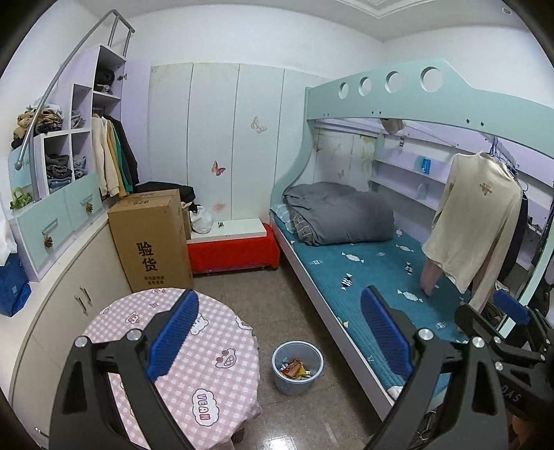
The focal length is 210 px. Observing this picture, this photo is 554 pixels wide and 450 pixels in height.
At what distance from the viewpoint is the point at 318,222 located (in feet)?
4.960

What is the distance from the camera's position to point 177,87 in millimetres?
1337

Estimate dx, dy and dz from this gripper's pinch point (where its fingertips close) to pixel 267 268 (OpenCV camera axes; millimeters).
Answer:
(-106, 315, 1868)

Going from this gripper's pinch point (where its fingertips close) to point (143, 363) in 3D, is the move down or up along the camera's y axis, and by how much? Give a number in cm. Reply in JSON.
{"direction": "down", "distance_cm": 1.8}

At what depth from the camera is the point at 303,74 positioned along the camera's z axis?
157.7 centimetres

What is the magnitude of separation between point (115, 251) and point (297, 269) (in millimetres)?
1269

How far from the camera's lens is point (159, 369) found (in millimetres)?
66

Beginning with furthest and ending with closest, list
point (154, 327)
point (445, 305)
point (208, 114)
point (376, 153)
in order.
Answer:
point (376, 153) > point (208, 114) > point (445, 305) > point (154, 327)

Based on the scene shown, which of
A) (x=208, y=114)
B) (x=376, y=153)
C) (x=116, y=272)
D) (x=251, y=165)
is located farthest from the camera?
(x=376, y=153)

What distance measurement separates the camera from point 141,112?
127.9cm

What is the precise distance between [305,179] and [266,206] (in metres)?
0.465

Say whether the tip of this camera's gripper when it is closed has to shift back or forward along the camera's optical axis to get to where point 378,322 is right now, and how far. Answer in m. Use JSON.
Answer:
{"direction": "back", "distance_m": 0.037}

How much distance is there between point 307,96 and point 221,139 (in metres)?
0.865

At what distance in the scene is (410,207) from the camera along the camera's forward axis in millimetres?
1807

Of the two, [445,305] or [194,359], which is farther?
[445,305]

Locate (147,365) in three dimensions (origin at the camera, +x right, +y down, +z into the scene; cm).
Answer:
(-5.3, 5.4, 6.1)

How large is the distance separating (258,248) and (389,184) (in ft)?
4.921

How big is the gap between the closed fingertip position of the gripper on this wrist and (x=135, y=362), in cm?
9.4

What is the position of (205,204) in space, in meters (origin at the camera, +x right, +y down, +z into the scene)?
(-0.675, -0.253, 1.875)

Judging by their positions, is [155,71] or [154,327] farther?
[155,71]

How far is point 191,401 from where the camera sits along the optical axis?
33.3cm

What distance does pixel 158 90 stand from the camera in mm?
1290

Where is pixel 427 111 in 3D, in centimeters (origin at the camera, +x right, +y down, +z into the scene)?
(60.8, -48.9, 60.6)

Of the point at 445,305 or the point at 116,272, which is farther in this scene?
the point at 116,272

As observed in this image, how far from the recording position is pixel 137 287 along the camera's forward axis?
124.5cm

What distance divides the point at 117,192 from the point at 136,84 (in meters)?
0.950

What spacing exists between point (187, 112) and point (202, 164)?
49.8 centimetres
